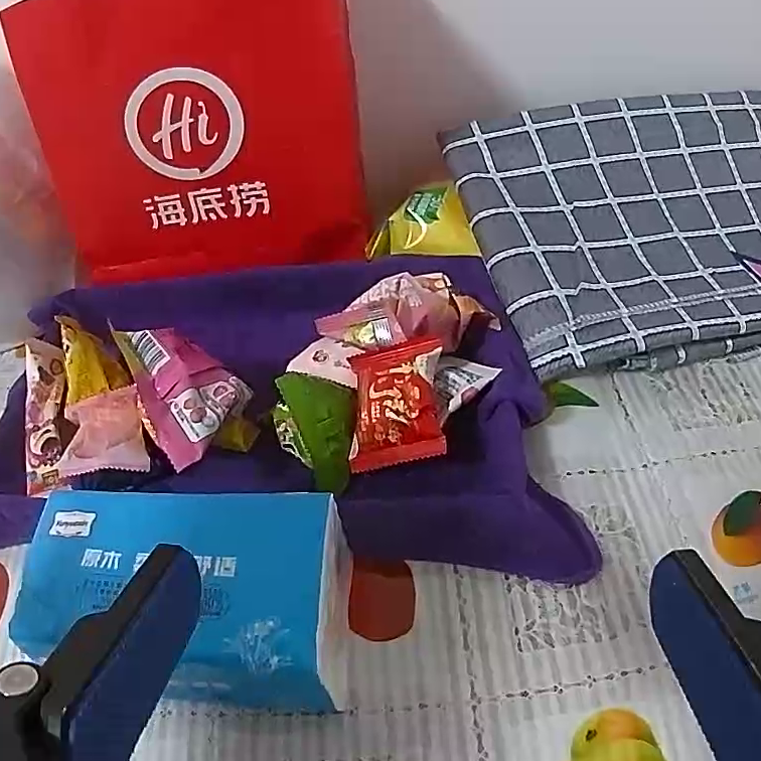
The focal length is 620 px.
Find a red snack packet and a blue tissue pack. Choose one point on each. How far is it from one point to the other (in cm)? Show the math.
Red snack packet: pixel (400, 421), depth ~ 32.6 cm
Blue tissue pack: pixel (271, 553), depth ~ 25.1 cm
Offset across the image ~ 7.4 cm
Depth offset = 32.6 - 25.1 = 7.5 cm
Straight-line distance = sqrt(offset across the image**2 + depth offset**2) = sqrt(7.4**2 + 7.5**2) = 10.5 cm
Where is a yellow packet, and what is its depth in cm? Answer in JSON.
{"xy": [427, 225], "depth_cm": 45.1}
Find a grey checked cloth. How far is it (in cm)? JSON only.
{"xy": [685, 225], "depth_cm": 44.4}
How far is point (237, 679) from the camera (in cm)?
23.0
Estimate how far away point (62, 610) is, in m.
0.230
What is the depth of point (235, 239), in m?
0.432
